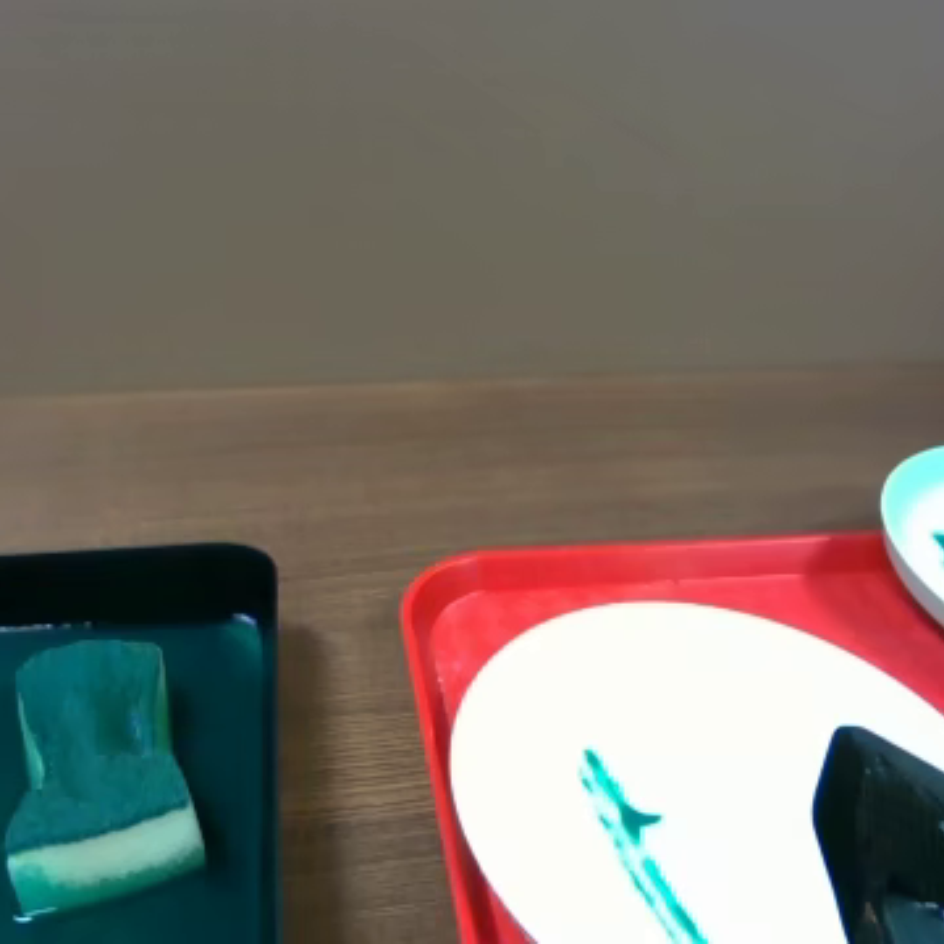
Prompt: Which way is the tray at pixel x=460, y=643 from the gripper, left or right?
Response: Right!

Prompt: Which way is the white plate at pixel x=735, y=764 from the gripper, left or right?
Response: Right!

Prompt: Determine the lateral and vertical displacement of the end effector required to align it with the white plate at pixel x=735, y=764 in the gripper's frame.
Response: It's 124 millimetres right and 159 millimetres down.

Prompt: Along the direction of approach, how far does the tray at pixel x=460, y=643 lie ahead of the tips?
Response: About 229 millimetres along the axis.

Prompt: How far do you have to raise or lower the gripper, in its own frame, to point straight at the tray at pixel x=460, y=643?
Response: Move the gripper 157 millimetres down.

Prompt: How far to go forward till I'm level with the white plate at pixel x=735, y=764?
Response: Still 161 millimetres.

